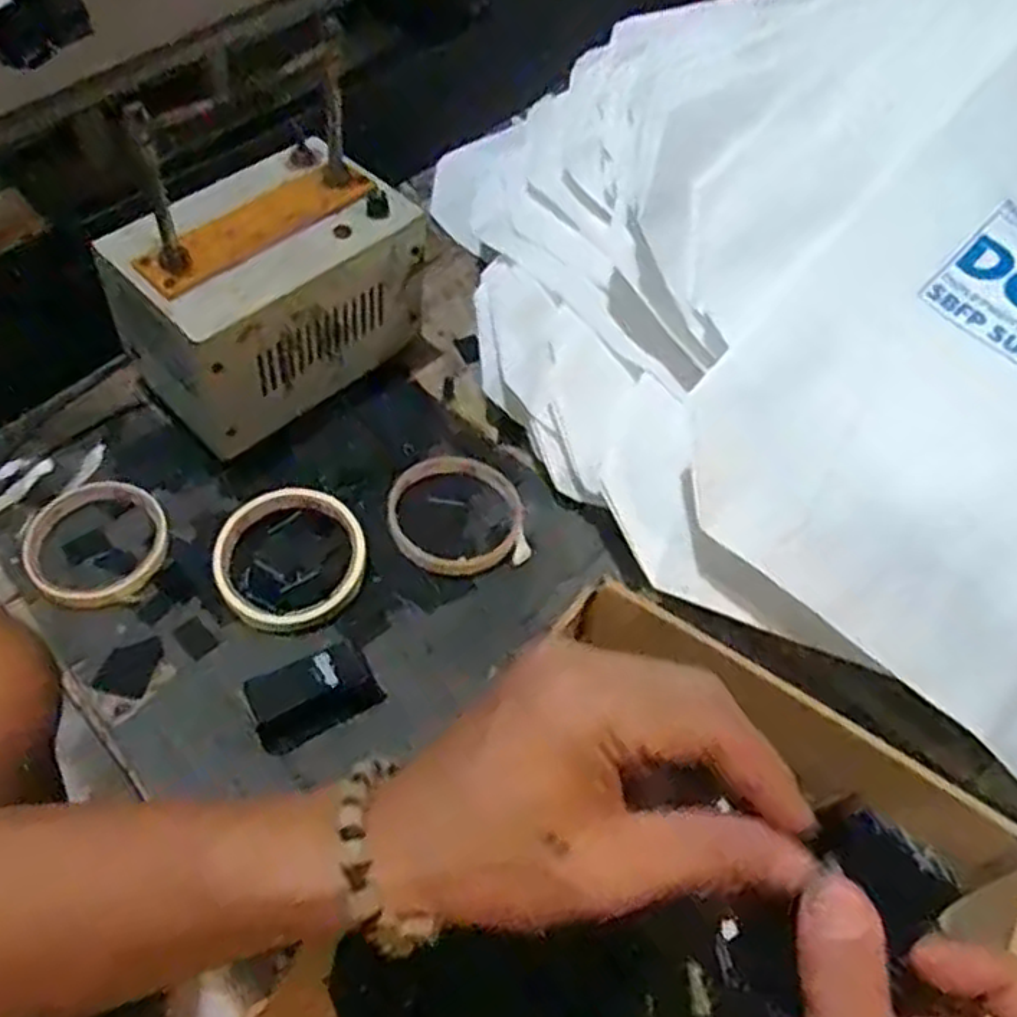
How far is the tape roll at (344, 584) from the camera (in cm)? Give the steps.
Opposite edges: (210, 560), (368, 560)
Actual size ≈ 9.2 cm
Size in the image = 368 - 210 = 158 px
Focal length ≈ 900 px
Depth = focal length × actual size / size in the image = 900 × 9.2 / 158 = 52.4 cm
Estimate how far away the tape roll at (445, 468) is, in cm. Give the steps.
Opposite edges: (385, 515), (526, 515)
Actual size ≈ 8.7 cm
Size in the image = 526 - 385 = 141 px
Depth = focal length × actual size / size in the image = 900 × 8.7 / 141 = 55.5 cm
